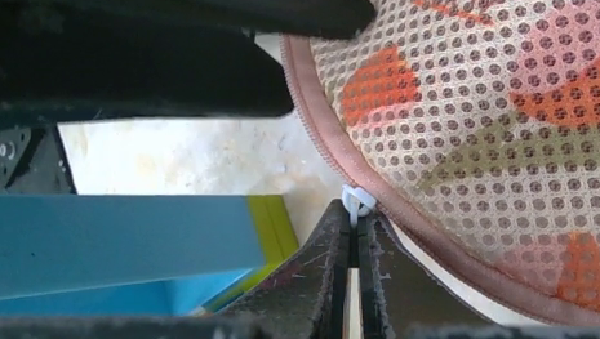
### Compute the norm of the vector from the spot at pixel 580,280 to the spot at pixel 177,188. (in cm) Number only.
24.3

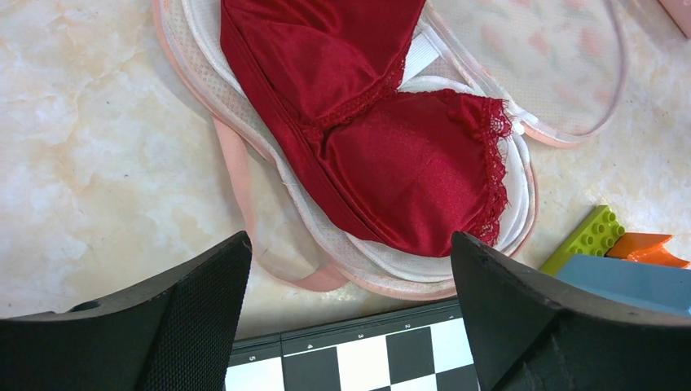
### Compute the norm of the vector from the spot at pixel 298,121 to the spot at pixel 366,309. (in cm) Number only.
14.6

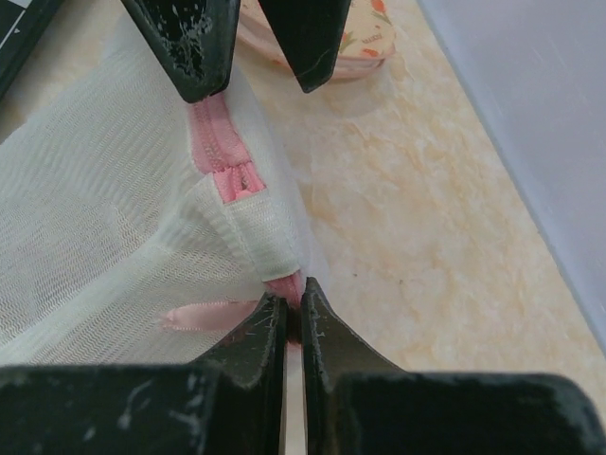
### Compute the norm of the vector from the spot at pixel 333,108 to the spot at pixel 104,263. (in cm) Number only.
30.0

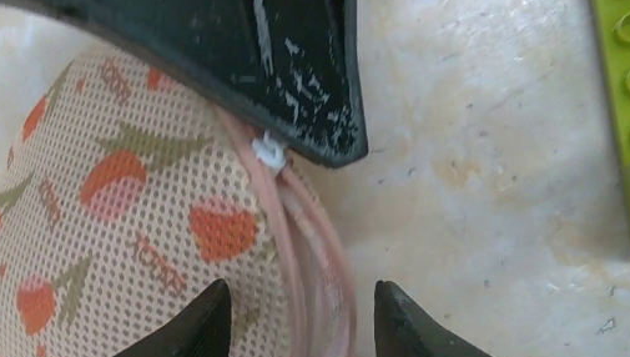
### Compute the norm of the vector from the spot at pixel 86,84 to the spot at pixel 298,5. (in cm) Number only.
9.5

